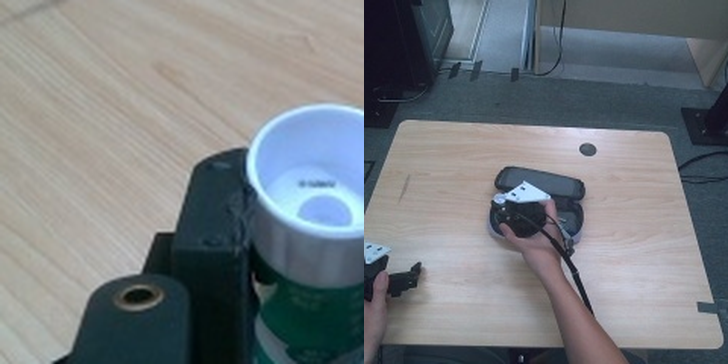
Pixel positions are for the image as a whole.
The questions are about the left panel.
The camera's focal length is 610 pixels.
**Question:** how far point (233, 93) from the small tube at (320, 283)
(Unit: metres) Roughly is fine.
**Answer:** 0.19 metres

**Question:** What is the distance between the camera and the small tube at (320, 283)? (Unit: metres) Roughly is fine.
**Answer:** 0.09 metres

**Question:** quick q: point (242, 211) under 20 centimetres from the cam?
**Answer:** yep

